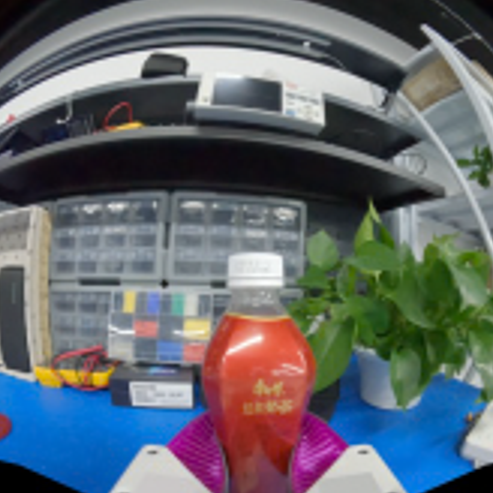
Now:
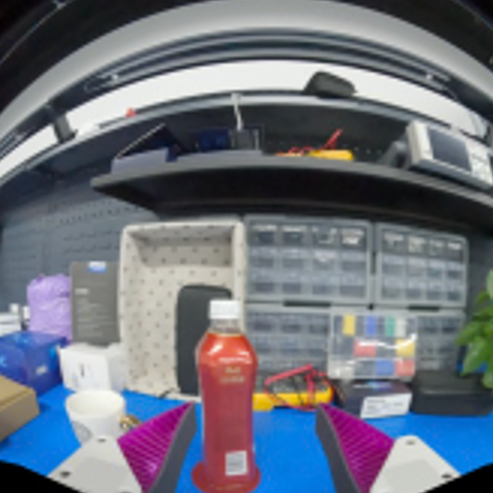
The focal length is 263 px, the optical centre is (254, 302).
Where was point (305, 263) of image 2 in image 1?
[98, 240]
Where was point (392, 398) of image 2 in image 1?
[166, 386]
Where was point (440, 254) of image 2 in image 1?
[261, 221]
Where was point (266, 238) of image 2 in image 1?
[68, 220]
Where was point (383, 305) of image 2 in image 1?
[177, 281]
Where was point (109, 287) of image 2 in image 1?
out of view
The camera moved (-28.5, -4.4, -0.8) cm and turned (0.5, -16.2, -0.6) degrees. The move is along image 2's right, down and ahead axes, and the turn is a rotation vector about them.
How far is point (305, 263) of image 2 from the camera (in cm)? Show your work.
Match in image 1: (98, 240)
Lens distortion: too large to triangulate
Depth ≈ 54.3 cm
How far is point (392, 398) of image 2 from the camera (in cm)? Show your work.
Match in image 1: (166, 386)
Lens distortion: too large to triangulate
Depth ≈ 41.1 cm
